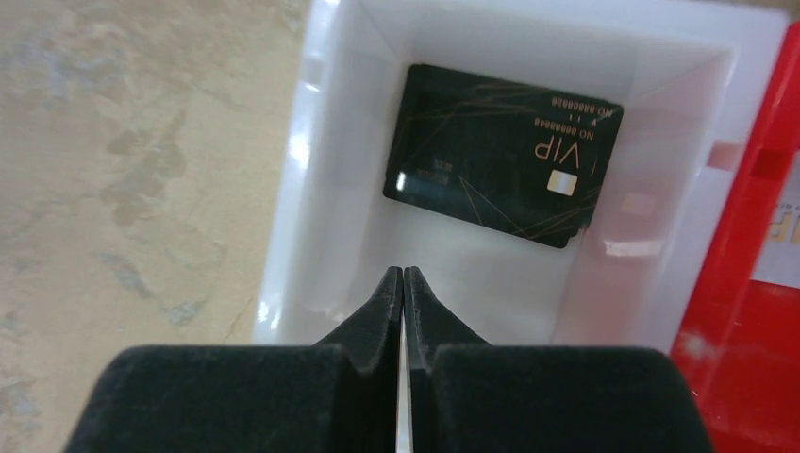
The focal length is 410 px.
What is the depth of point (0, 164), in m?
0.233
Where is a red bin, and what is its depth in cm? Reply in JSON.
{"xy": [736, 283], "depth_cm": 10.5}
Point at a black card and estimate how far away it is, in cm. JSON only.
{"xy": [505, 156], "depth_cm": 17.9}
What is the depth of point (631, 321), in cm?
11.8
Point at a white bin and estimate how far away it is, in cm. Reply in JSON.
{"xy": [330, 170], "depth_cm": 13.6}
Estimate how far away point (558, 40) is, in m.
0.119
